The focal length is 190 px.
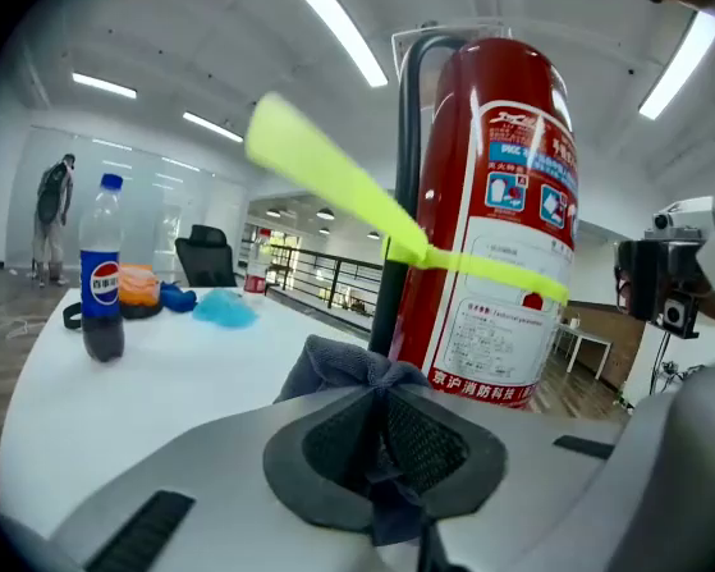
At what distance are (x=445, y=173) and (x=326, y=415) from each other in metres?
0.136

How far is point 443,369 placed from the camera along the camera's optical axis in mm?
106

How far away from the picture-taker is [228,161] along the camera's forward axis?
12.277 ft

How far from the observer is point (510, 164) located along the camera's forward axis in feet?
0.241

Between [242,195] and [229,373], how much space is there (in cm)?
555.5

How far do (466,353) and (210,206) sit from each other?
17.732ft

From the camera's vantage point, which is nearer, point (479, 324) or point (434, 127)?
point (479, 324)

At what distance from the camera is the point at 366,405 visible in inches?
3.40

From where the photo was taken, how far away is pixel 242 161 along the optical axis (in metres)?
4.009

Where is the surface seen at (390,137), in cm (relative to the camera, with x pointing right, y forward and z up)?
(49.1, 267.9, 243.6)

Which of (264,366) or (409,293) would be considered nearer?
(409,293)

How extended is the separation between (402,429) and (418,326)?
0.057m

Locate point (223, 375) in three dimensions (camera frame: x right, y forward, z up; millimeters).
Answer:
(-192, 232, -124)

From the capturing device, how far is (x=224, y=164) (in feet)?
12.119

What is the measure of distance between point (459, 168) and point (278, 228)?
18.435ft

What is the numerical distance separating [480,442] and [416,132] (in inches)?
6.01

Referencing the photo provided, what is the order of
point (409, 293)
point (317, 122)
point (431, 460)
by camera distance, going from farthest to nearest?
point (317, 122) → point (409, 293) → point (431, 460)

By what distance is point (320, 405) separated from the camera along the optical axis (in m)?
0.075

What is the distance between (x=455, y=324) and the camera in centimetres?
10.1

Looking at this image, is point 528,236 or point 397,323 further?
point 397,323

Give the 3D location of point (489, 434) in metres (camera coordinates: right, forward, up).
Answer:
(0.043, 0.046, -0.050)

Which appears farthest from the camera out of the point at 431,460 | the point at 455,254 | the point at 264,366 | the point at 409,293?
the point at 264,366

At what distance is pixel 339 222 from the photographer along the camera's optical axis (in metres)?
4.904
